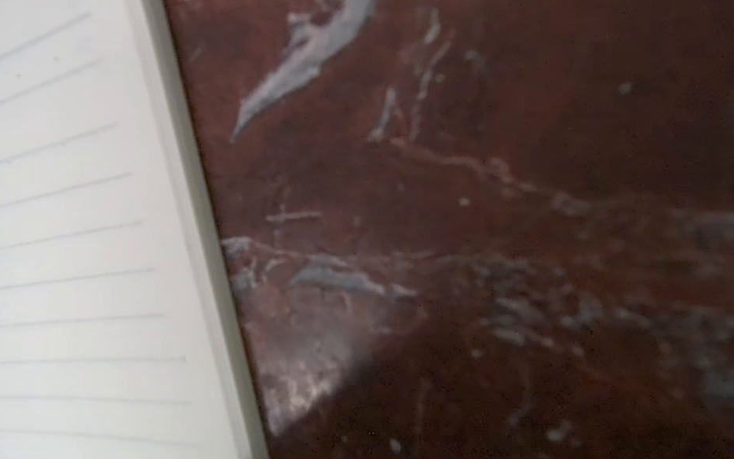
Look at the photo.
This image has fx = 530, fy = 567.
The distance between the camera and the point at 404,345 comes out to 3 in.
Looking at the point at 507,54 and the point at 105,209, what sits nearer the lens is the point at 507,54.
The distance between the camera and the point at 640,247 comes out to 3 in.
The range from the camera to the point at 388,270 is 3 in.
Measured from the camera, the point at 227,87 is 3 in away.
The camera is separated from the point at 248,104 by 3 in.
